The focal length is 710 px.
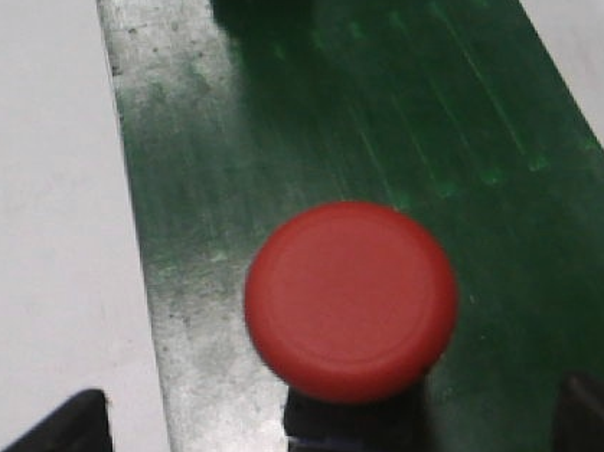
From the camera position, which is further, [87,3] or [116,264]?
[87,3]

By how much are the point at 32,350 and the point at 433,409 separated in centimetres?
17.0

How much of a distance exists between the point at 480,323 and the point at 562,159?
0.062 metres

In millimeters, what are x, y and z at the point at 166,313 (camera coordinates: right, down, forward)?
(-39, 25, 206)

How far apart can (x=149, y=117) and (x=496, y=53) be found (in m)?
0.120

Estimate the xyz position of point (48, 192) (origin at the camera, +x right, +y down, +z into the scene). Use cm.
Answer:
(-11.2, -1.5, 31.9)

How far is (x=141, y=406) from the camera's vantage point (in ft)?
0.877

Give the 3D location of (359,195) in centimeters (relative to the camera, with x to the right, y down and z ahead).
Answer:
(1.8, -1.0, 22.0)

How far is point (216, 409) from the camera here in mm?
190

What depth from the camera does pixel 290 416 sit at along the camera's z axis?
16.4cm

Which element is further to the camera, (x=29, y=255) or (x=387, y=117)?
(x=29, y=255)

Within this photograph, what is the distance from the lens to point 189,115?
0.793 ft

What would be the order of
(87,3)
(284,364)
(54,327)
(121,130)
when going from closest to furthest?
(284,364) → (121,130) → (54,327) → (87,3)

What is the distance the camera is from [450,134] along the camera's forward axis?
0.228 m

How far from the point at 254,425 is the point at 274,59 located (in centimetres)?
12.8

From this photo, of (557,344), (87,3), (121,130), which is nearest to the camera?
(557,344)

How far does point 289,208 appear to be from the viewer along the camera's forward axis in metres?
0.220

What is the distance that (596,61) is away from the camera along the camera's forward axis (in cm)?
32.7

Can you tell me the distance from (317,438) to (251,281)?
0.160 feet

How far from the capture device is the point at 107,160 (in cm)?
32.5

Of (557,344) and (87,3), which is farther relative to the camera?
(87,3)

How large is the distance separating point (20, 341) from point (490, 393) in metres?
0.188

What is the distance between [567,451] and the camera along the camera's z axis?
107 millimetres
